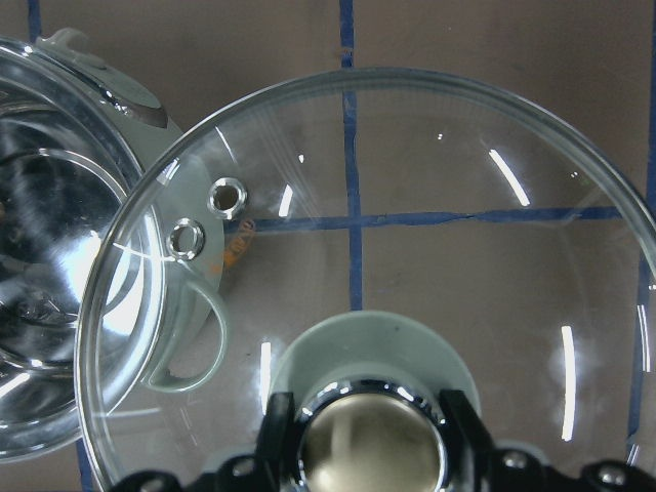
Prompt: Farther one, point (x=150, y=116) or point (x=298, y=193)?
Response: point (x=298, y=193)

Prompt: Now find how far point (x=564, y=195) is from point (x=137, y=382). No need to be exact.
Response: about 33 cm

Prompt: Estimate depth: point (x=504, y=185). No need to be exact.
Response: about 37 cm

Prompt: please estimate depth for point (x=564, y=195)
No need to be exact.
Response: about 37 cm

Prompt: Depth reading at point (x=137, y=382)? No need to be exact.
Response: about 28 cm

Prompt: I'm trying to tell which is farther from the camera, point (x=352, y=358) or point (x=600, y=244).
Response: point (x=600, y=244)

